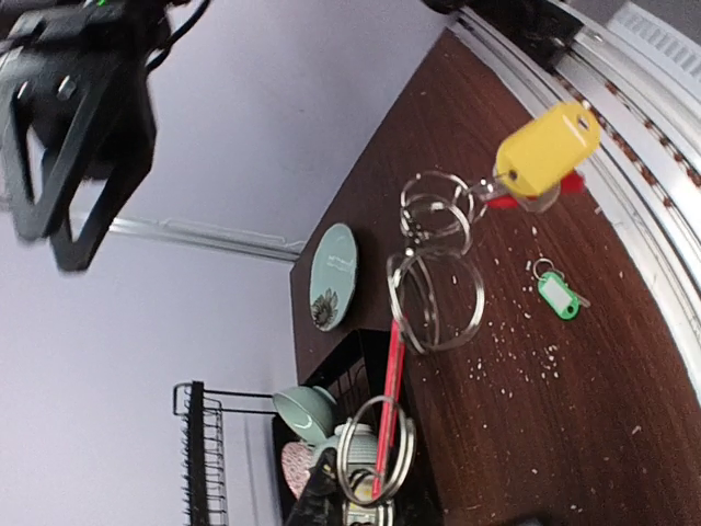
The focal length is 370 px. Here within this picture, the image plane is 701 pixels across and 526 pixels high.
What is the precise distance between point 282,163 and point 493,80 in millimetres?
493

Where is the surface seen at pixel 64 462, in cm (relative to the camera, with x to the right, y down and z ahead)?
(-55.1, 35.0, 46.6)

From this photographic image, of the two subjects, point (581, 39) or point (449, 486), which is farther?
point (449, 486)

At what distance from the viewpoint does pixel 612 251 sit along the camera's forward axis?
9.62 inches

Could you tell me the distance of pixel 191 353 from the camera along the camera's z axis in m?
0.73

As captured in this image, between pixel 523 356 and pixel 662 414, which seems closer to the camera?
pixel 662 414

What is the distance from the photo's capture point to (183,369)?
2.286 ft

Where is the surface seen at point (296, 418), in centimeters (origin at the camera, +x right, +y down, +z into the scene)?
(-10.6, 23.4, 56.3)

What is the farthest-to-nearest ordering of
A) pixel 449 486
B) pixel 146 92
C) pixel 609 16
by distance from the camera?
1. pixel 449 486
2. pixel 609 16
3. pixel 146 92

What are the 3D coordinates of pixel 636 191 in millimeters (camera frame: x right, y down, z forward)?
(216, -65, 229)

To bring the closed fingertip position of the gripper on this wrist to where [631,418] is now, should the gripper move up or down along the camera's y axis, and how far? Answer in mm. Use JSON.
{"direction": "down", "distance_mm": 53}

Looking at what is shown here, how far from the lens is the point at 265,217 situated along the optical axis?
87.9cm

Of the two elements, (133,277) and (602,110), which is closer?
(602,110)

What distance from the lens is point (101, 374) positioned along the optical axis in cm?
59.9

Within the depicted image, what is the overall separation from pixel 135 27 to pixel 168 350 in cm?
72.0

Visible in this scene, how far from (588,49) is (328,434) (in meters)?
0.57

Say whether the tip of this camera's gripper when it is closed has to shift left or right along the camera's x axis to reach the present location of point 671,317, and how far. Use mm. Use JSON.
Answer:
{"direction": "right", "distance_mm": 216}

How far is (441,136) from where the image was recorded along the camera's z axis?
469 mm

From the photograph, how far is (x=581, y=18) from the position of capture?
0.27 m

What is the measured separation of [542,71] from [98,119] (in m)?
0.40

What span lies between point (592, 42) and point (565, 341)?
0.938ft

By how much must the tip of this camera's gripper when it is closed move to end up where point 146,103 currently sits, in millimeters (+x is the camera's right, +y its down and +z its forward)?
(-106, -135, 52)

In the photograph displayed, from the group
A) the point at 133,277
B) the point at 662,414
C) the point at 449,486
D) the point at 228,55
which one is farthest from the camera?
the point at 133,277

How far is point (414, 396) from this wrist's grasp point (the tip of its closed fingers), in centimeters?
36.1

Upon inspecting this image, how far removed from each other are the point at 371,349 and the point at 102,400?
0.56m

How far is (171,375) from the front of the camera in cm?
67.8

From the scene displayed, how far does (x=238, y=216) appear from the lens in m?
0.86
